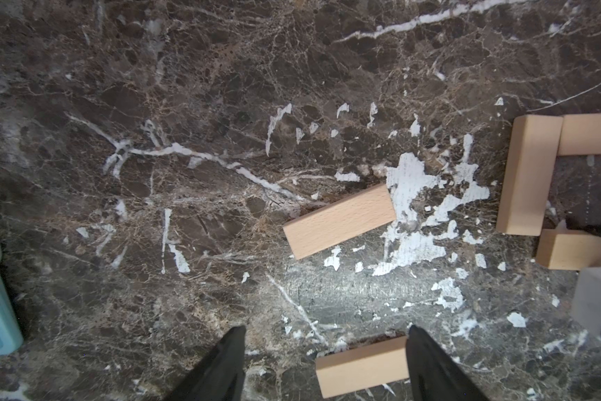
Prompt: Estimate the sideways and vertical offset of the plank at (536, 131) from the gripper's line of sight. Round it.
Response: 0.16m to the right and 0.06m up.

Prompt: how far the block at (365, 210) from gripper fingers
Round it.
Response: 0.11m.

Prompt: how far ahead along the gripper direction is the plank at (536, 131)
Round it.
Response: 0.13m.

